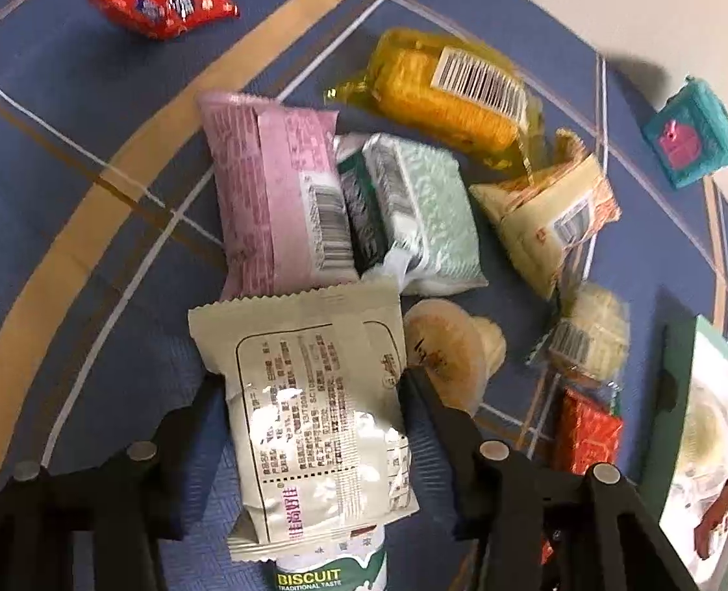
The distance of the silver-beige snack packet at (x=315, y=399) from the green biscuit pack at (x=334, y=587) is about 7.6 cm.
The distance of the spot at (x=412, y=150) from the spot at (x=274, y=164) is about 6.3 cm.
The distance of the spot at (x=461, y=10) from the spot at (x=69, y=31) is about 28.5 cm.
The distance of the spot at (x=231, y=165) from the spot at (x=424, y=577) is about 19.7 cm.
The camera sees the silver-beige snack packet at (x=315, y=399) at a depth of 11.1 cm.
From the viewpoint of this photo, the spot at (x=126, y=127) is 15.4 cm away.
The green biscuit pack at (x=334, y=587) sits 11.6 cm from the camera.
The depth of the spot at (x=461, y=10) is 25.0 cm.
